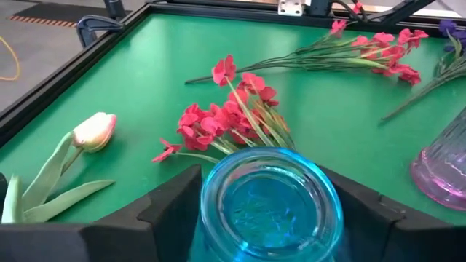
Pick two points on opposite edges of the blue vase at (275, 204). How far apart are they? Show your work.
Real span: about 4.7 cm
Endpoints: (200, 204), (340, 204)
Apparent span = 340 - 200 = 140 px
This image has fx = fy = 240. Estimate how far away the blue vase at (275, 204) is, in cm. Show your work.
Distance from the camera = focal length * real span / apparent span = 240 * 4.7 / 140 = 8.1 cm
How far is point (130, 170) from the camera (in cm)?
23.3
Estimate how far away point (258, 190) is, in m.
0.09
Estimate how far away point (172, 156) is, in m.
0.25
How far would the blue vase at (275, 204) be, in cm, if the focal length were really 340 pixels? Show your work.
Distance from the camera = focal length * real span / apparent span = 340 * 4.7 / 140 = 11.4 cm
